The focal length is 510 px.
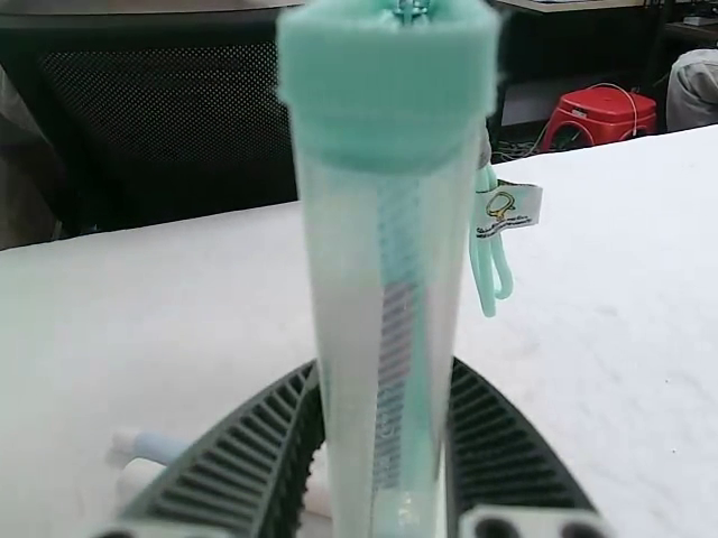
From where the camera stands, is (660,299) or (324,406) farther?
(660,299)

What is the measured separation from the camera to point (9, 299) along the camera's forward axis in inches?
15.06

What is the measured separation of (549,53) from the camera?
1.925m

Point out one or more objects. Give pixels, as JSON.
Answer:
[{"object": "small tag", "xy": [507, 212]}]

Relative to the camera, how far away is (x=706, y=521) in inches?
8.67

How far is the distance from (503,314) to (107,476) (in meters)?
0.249

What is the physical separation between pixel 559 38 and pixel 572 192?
1715 mm

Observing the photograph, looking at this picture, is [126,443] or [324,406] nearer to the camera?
[324,406]

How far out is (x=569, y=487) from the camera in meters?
0.081

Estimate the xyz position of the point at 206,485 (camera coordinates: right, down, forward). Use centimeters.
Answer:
(-2.5, 3.6, 8.4)

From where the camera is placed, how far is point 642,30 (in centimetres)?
187.9

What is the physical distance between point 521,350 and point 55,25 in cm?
48.8

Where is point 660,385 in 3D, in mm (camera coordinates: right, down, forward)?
(168, 64, 285)

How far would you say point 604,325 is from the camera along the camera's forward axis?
32.5 centimetres

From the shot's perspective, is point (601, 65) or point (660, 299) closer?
point (660, 299)

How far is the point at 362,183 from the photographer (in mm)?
91

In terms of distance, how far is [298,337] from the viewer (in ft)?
1.078

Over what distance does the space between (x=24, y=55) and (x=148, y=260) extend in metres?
0.258
